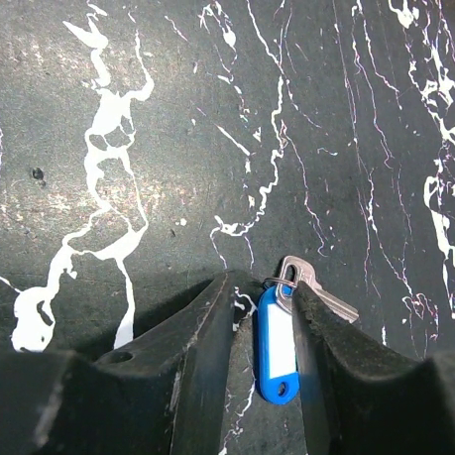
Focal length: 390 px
If fog creeps into the image from the bottom edge, which of the blue tag at (278,376) or the silver key at (304,272) is swallowed first? Answer in JSON.
Answer:
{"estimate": "the blue tag"}
Should someone behind the camera, looking the same way, grab the silver key at (304,272) with their right or left hand if they want to reach across their body? Answer in JSON.
Answer:
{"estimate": "left"}
